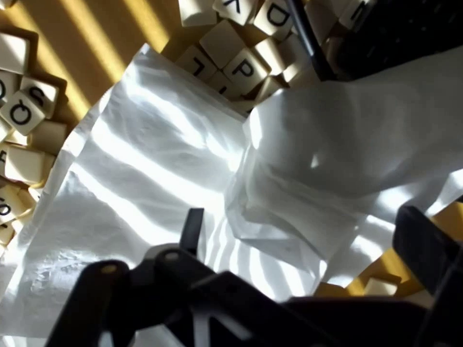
Width-wise, the tile located at (x=221, y=42) comes in at 19 millimeters.
Relative to the camera, the tile located at (x=221, y=42) sits at a depth of 188 millimeters.
